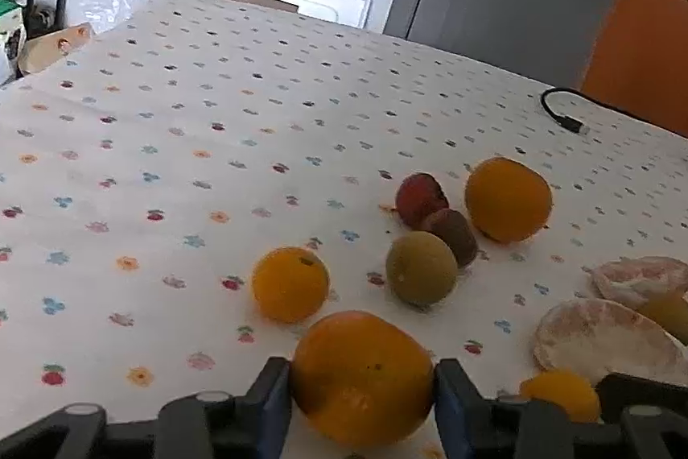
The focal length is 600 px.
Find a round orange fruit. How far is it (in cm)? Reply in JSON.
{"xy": [363, 387], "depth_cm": 13.7}
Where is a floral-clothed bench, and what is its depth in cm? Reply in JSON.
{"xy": [116, 192], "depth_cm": 22.6}
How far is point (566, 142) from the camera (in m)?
0.439
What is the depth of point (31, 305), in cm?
16.5
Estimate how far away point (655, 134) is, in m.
0.562
